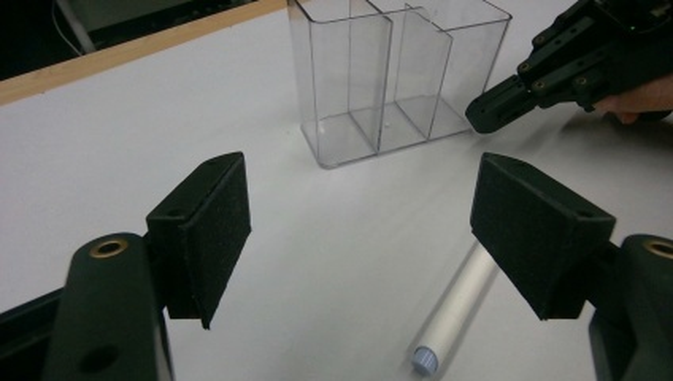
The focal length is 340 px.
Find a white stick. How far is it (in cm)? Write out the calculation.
Pixel: (449, 321)
Endpoints: (441, 304), (468, 319)
Size in the image = sqrt((468 - 441)^2 + (319 - 304)^2) = 31 px
True size: about 1.4 cm
Depth = focal length * true size / size in the image = 340 * 1.4 / 31 = 15.4 cm
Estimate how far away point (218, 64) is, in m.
0.345
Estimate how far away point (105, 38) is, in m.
1.429
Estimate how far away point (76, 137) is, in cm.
27.2
